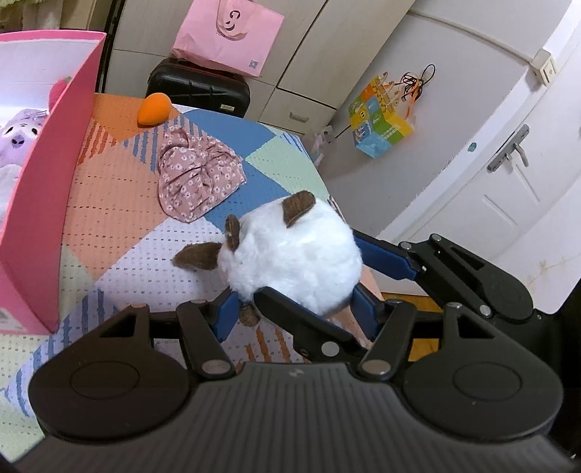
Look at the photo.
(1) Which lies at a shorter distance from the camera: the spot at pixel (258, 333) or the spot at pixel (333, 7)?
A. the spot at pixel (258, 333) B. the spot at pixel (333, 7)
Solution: A
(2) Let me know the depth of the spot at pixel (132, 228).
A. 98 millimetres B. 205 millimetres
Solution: B
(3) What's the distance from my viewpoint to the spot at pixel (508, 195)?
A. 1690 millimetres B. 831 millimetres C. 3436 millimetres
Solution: B
